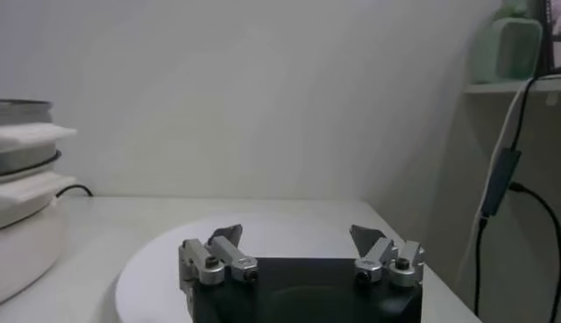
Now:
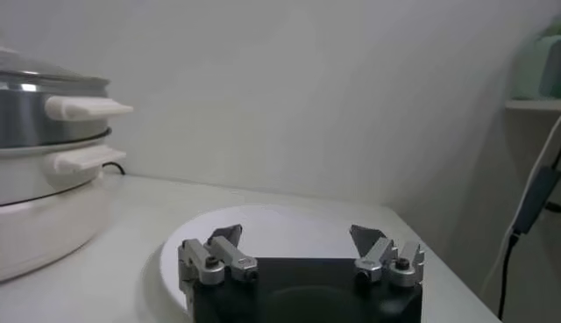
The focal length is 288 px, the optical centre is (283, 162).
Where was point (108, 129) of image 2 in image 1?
[57, 153]
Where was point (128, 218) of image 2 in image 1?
[91, 244]
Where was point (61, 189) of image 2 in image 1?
[4, 224]
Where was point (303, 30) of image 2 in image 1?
[259, 33]
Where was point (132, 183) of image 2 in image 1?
[99, 205]
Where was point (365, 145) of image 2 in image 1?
[334, 142]
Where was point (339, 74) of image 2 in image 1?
[300, 74]
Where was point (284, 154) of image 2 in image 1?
[254, 160]
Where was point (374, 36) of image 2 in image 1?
[331, 33]
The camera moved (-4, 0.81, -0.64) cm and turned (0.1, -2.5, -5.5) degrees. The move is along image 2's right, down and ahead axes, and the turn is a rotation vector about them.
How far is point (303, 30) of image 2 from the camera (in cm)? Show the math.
Match in image 1: (259, 33)
Lens distortion: small
Without the rotation = (259, 33) rotated by (-0.1, 2.5, 5.5) degrees = (284, 33)
Shift in x = 284 - 303 = -19 px
Pixels from centre = 284 - 283 = 1 px
Depth = (focal length * move right - pixels from centre * move ahead) / shift = (288 * (-4) - 1 * (-0.64)) / (-19) = (-1152 - (-0.64)) / (-19) = -1151.36 / (-19) = 60.6 cm
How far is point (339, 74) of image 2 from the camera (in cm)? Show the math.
Match in image 1: (300, 74)
Lens distortion: small
Without the rotation = (300, 74) rotated by (-0.1, 2.5, 5.5) degrees = (321, 77)
Shift in x = 321 - 339 = -18 px
Pixels from centre = 321 - 283 = 38 px
Depth = (focal length * move right - pixels from centre * move ahead) / shift = (288 * (-4) - 38 * (-0.64)) / (-18) = (-1152 - (-24.32)) / (-18) = -1127.68 / (-18) = 62.6 cm
